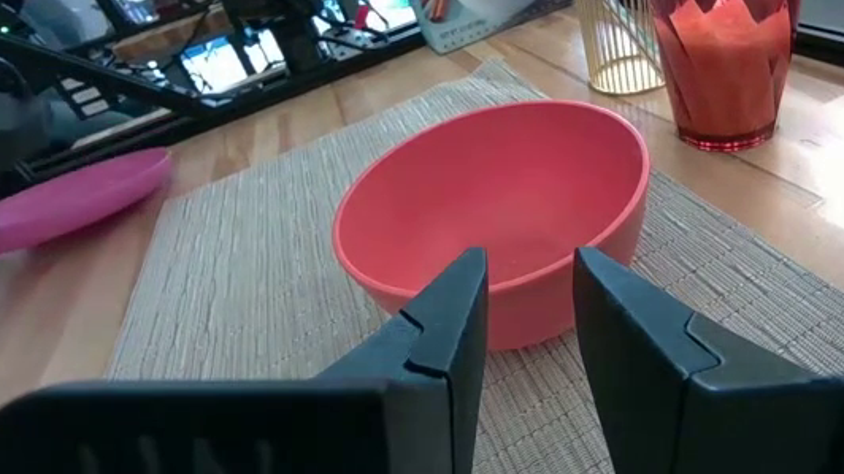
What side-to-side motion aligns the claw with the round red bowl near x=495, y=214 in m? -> left 0.011
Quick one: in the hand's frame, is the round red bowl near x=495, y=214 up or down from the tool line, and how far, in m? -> down 0.062
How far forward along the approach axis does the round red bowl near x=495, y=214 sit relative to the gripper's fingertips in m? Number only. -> 0.180
